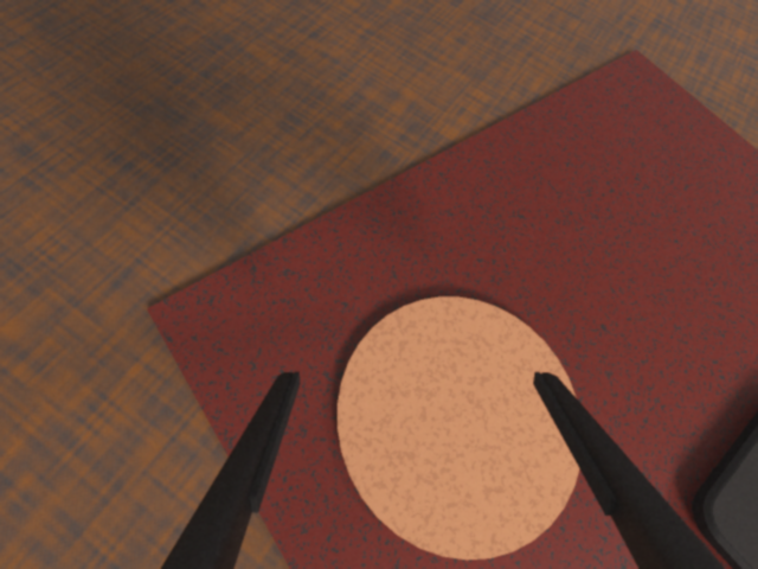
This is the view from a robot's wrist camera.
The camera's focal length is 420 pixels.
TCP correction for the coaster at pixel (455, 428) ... 17 mm to the right; 35 mm down
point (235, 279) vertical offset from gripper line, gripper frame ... 9 mm up
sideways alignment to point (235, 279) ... 70 mm to the left
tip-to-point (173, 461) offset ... 82 mm to the left; 40 mm down; 7 mm forward
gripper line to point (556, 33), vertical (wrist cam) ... 119 mm up
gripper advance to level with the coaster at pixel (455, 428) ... 19 mm
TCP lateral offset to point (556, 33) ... 96 mm to the right
